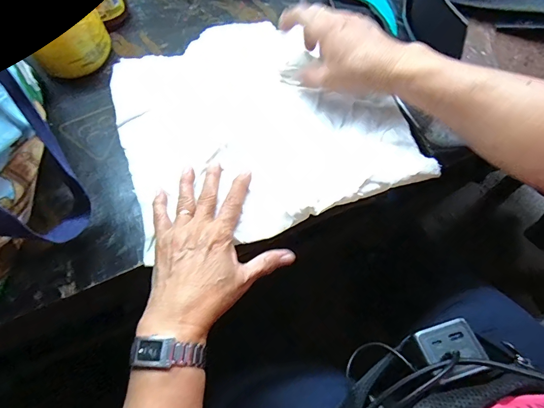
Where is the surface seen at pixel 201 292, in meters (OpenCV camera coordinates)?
(-0.059, 0.074, 0.306)

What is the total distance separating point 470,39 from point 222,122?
0.313 metres

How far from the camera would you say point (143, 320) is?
292 mm

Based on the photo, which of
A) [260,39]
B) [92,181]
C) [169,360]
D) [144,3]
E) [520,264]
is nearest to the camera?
[169,360]

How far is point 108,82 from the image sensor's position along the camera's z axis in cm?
45.7

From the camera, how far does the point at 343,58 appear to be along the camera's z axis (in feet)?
1.139

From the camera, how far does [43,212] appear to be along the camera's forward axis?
1.259 ft

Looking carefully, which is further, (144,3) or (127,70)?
(144,3)

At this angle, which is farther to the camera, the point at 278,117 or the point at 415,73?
the point at 278,117

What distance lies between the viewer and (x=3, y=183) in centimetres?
30.6

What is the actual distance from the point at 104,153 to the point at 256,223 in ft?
0.643

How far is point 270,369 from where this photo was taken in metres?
0.480

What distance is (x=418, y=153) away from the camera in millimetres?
365

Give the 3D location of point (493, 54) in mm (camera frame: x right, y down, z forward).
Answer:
(264, -178, 434)

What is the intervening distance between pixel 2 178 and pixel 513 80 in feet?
1.426

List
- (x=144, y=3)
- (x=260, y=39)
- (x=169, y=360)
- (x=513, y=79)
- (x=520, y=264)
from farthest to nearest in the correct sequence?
(x=520, y=264)
(x=144, y=3)
(x=260, y=39)
(x=513, y=79)
(x=169, y=360)

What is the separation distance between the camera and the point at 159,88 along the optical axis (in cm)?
45.2

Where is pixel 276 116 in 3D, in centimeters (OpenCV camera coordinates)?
(0.6, -10.2, 42.8)

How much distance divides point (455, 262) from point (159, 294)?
985mm

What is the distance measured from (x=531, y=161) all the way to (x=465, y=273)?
33.86 inches

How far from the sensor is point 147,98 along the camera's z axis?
0.446m

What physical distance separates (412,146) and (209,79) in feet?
0.825

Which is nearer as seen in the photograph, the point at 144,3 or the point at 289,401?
the point at 289,401
